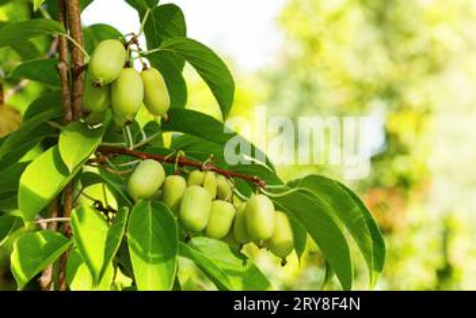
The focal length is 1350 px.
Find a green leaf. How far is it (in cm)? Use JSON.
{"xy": [208, 131], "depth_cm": 69.7}
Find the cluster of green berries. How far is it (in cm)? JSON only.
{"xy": [214, 207], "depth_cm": 64.8}
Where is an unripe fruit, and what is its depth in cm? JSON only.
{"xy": [126, 95], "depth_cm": 63.4}
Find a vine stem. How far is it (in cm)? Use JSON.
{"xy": [172, 161], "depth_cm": 67.5}
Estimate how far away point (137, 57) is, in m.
0.659
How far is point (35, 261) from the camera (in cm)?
62.7
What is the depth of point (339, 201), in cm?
65.2
